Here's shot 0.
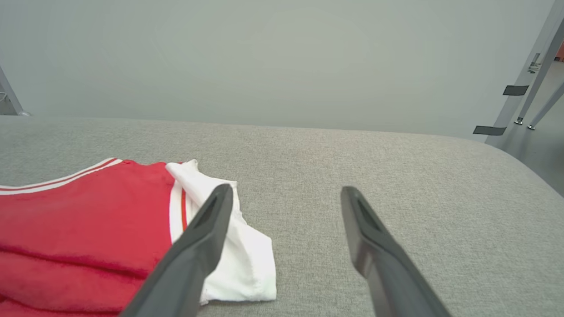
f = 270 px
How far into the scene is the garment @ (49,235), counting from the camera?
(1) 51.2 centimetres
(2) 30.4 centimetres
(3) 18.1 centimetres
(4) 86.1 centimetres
(3)

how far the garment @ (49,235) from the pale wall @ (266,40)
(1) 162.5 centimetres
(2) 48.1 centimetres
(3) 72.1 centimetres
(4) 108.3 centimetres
(2)

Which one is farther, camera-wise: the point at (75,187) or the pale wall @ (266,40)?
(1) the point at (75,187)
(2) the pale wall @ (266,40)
(2)

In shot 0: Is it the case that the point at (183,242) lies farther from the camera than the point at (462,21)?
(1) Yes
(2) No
(2)

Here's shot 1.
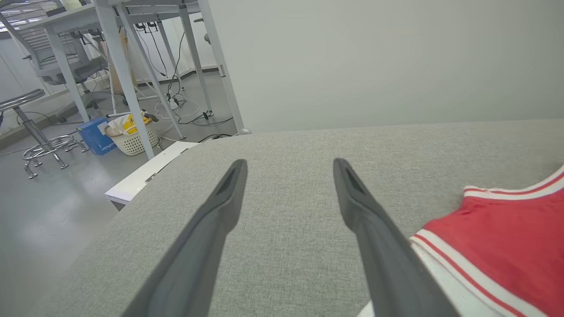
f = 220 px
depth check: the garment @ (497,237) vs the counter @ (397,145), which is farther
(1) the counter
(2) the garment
(1)

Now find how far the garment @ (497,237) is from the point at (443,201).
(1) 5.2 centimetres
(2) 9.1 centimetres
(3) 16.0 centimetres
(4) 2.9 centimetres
(1)

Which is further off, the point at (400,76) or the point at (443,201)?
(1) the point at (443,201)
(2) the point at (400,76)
(2)

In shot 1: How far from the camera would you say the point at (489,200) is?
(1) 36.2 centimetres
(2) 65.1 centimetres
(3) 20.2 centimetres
(3)

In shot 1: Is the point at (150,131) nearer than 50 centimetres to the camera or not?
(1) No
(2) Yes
(1)

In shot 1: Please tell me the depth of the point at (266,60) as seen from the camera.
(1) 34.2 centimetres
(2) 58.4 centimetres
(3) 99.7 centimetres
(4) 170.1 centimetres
(2)

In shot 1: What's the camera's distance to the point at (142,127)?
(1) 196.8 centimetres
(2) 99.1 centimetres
(2)

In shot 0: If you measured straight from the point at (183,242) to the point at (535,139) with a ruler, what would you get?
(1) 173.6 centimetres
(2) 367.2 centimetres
(1)

